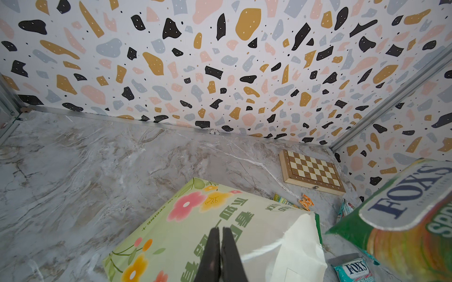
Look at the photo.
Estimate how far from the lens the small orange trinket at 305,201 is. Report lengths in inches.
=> Maybe 20.9 inches.
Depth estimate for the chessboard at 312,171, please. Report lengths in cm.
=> Roughly 59.0 centimeters.
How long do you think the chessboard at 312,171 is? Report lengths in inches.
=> It's 9.7 inches long.
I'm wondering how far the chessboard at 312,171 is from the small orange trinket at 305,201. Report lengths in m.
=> The distance is about 0.120 meters.
